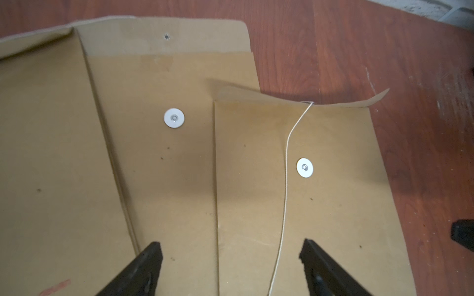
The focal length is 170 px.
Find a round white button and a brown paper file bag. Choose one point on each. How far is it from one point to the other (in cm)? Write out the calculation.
Round white button: pixel (173, 115), depth ≈ 20.8 cm
Brown paper file bag: pixel (341, 212), depth ≈ 21.5 cm
Gap in the image plane ≈ 24.3 cm
Depth gap = 21.5 - 20.8 = 0.7 cm
Distance = √(gap in the image plane² + depth gap²) = √(24.3² + 0.7²) = 24.3 cm
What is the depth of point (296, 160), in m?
0.221
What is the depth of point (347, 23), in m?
0.303
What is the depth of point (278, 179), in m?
0.212
